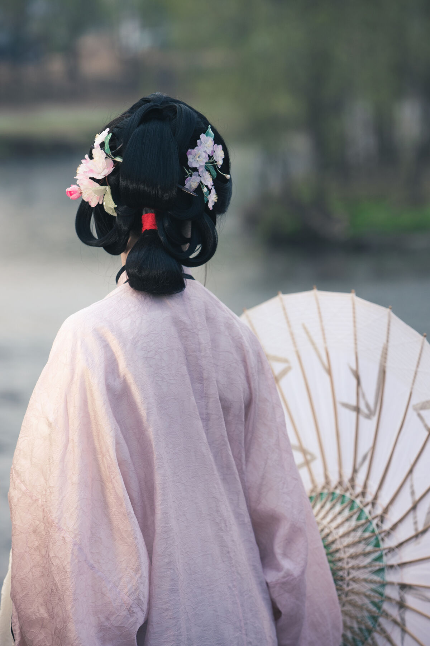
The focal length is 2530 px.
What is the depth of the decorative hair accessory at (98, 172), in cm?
383.0
